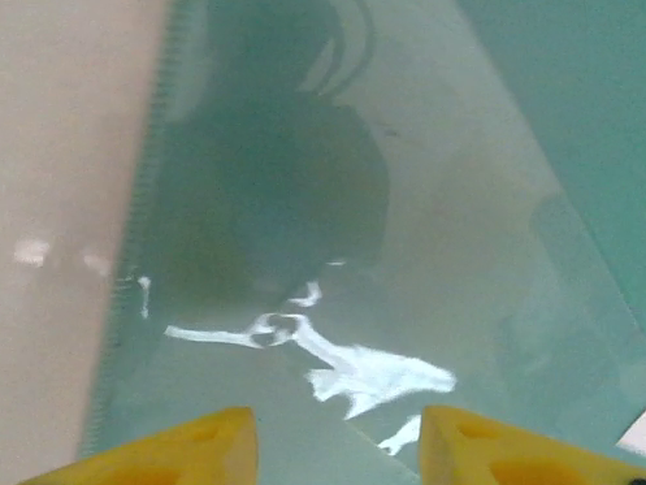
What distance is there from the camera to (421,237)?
0.119 metres

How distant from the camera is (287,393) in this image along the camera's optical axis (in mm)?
131

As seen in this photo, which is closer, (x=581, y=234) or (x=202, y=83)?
(x=202, y=83)

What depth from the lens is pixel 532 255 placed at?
12.6 centimetres

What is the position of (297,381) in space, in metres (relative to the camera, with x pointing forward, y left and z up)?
(0.130, 0.007, -0.035)

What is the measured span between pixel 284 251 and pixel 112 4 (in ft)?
0.190

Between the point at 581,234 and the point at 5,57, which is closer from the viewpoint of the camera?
the point at 5,57

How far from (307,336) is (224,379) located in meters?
0.023

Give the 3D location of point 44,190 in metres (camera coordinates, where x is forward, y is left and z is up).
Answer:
(0.101, 0.055, 0.010)

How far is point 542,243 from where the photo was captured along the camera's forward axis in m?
0.125

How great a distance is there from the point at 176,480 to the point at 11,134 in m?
0.070

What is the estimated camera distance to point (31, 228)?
4.08 inches

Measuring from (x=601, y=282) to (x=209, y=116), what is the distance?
0.107 meters

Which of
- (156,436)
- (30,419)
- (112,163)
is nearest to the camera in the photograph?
(156,436)

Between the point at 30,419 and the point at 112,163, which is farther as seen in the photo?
the point at 30,419

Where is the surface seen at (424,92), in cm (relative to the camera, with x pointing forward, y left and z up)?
(10.5, -2.1, 3.1)

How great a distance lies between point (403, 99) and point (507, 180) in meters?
0.032

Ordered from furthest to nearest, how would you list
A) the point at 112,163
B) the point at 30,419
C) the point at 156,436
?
the point at 30,419 → the point at 112,163 → the point at 156,436

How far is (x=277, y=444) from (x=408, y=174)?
0.080 m

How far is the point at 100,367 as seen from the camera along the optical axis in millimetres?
119

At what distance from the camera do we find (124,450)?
0.245 ft

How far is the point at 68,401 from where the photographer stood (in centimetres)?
12.2

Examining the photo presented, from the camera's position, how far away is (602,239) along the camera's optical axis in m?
0.128
